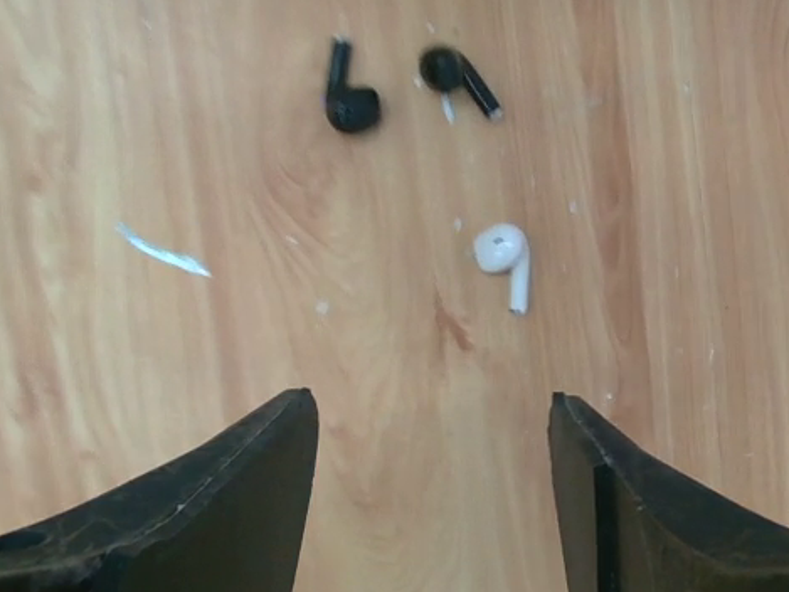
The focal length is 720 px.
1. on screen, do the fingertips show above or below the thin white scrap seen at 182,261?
below
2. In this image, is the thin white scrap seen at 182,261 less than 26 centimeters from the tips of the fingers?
yes
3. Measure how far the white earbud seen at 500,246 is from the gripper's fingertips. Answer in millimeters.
approx 112 millimeters
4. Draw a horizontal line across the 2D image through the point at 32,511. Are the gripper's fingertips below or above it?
above
